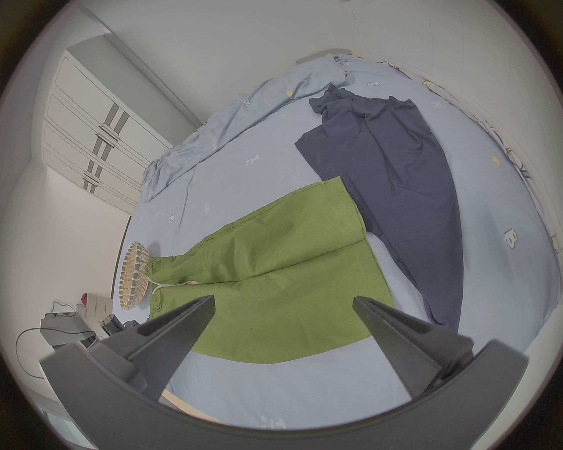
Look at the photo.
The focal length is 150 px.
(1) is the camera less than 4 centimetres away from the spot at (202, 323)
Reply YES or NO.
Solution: NO
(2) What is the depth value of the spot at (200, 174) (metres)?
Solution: 0.557 metres
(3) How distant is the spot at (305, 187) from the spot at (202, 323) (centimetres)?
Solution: 27.4 centimetres
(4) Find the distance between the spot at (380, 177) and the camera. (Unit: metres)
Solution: 0.238 metres
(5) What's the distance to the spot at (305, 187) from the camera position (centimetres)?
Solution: 29.4 centimetres
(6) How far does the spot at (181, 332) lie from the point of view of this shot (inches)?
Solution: 2.1 inches
